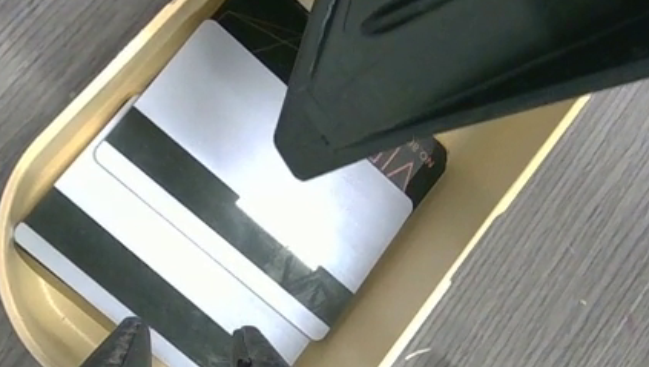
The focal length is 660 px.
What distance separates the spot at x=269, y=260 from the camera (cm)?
The depth is 19.0 cm.
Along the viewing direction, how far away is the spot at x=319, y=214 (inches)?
That's 7.8 in.
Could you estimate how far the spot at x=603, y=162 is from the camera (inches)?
10.5 in, roughly.
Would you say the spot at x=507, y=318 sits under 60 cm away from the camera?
Yep
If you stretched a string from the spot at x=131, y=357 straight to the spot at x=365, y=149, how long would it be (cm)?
Roughly 6.3 cm in a straight line.
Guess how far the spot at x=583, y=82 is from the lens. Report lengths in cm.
It's 11.8 cm away.
